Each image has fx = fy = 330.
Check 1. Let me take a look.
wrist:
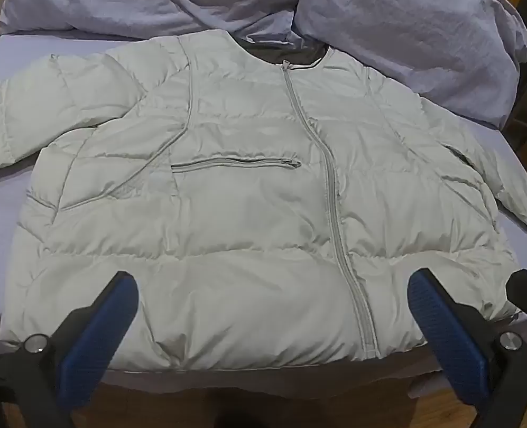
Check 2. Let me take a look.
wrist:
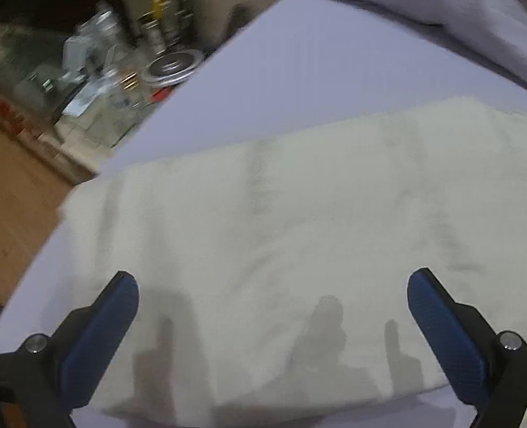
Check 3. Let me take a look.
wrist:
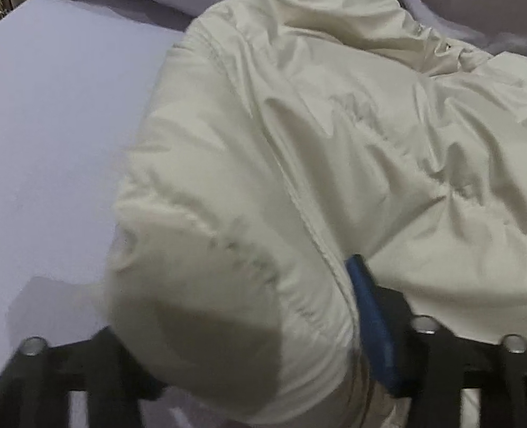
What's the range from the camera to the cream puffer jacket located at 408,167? Depth: 118 mm.
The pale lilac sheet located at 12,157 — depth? I'd estimate 169 mm.
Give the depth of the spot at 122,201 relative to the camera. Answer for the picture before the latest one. About 171 mm.
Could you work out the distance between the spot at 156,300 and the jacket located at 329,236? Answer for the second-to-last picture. About 97 mm apart.
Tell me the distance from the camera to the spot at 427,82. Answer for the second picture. 270 mm.
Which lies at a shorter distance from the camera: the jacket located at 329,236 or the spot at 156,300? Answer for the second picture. It's the spot at 156,300.
